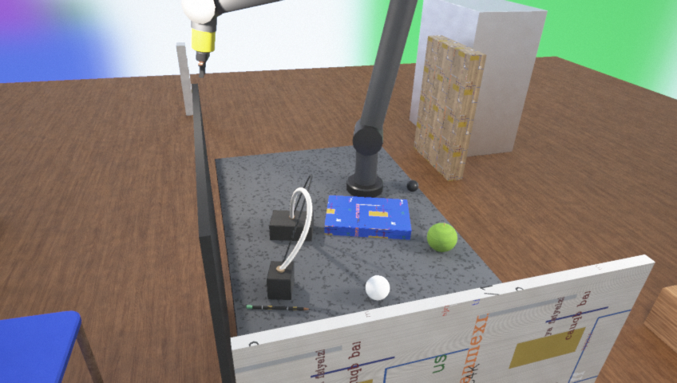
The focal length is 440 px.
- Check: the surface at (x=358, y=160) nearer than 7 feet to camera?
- yes
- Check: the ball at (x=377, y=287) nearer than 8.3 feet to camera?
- yes
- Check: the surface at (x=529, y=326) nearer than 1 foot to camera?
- no
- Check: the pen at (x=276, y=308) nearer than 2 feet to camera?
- no
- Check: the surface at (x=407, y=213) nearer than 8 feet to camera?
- yes
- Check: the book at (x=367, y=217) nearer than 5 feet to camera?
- yes
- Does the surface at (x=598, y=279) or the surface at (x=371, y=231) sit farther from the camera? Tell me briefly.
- The more distant is the surface at (x=371, y=231).
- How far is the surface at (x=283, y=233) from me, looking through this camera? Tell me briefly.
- Somewhere near 4.0 feet.
